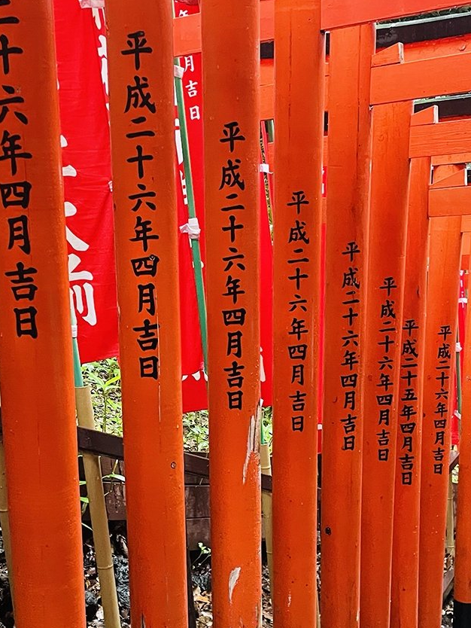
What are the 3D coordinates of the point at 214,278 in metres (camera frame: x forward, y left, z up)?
(3.54, 0.09, 0.14)

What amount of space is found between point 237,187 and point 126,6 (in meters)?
0.79

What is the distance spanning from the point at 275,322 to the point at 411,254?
8.16ft

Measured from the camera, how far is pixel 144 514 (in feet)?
9.94

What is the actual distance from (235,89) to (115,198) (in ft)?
2.38

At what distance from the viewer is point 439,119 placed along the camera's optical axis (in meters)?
6.32

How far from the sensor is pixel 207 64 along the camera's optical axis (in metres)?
3.53

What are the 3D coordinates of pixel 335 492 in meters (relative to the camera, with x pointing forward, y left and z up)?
(4.51, -0.52, -0.93)

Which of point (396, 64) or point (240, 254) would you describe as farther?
point (396, 64)

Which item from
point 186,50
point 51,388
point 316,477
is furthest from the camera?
point 186,50

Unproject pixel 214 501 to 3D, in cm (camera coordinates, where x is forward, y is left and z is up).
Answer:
(353, 8, -77)

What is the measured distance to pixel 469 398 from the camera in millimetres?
8292

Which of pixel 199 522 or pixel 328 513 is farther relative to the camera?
pixel 199 522

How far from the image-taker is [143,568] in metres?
3.02

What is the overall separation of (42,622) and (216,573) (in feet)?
3.80

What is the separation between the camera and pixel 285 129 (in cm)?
399

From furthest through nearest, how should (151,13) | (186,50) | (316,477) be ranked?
(186,50) > (316,477) > (151,13)

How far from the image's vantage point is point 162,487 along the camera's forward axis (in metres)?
3.03

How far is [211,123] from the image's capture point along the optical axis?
352 centimetres

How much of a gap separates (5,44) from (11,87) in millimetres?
118

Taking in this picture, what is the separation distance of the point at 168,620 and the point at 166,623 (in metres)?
0.01

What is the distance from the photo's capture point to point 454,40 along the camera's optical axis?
5.78m

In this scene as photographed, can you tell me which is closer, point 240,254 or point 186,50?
point 240,254
